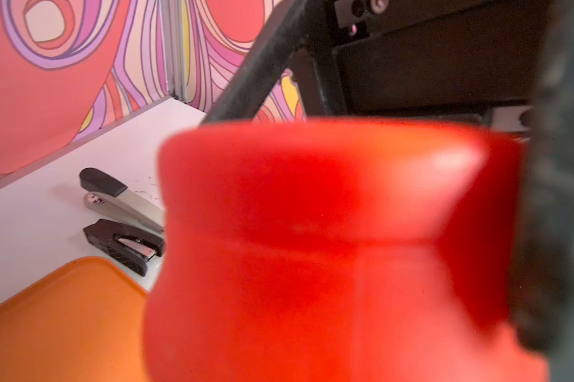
Which side, left or right, should the arm veer to avoid clipping the stapler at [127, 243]?
Right.

To get the orange tray at [50, 369] out of the picture by the shortest sideways route, do I slide it left or right?
Left.

Should a planner that only sees the right half of the picture be able to grasp the orange tray at [50, 369]?
No.

